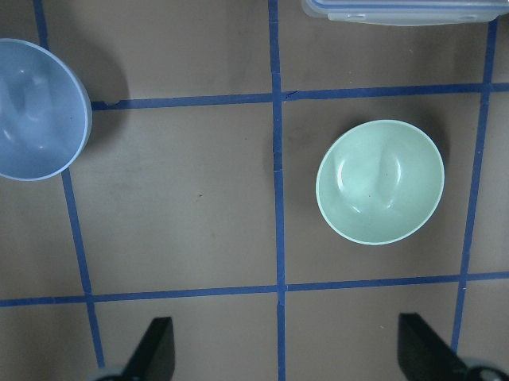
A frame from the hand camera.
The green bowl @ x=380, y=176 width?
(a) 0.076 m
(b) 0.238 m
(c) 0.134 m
(c)
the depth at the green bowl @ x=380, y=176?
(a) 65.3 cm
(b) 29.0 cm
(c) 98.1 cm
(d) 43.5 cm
(d)
